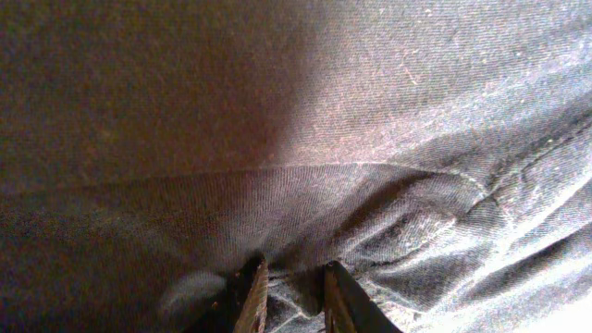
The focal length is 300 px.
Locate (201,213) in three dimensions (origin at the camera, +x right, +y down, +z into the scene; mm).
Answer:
(-23, 11, 72)

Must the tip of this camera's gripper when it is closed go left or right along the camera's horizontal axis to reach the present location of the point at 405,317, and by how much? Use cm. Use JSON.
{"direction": "right", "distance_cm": 3.9}

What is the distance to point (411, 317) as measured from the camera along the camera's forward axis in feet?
0.343

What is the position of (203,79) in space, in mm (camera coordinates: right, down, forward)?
(-18, -17, 59)

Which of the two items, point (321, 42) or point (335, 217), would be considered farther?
point (335, 217)

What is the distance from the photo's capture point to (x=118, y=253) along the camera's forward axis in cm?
7.2

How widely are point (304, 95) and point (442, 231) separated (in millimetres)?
55

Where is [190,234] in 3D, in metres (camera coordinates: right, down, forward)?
(-0.026, 0.017, 0.074)

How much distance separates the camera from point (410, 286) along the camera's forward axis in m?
0.095

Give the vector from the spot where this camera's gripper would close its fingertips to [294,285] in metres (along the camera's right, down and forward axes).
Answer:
(0.000, 0.001, -0.007)

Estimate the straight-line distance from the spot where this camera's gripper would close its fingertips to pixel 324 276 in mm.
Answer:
11

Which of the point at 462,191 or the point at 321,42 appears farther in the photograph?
the point at 462,191

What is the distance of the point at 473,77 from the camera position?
71 millimetres

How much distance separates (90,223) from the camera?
0.219 ft

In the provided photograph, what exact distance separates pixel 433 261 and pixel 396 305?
0.020 meters

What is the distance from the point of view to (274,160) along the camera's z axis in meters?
0.071

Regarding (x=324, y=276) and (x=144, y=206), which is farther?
(x=324, y=276)

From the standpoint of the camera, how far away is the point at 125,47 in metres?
0.053

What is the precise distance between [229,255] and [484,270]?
3.27 inches

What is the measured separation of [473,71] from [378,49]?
0.99 inches

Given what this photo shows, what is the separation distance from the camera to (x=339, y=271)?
82 mm

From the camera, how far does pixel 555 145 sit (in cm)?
8.3

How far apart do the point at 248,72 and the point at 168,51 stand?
15 millimetres

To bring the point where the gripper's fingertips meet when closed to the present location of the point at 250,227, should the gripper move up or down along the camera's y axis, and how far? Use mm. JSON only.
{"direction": "up", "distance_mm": 18}

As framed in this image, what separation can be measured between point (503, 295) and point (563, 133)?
0.068 m
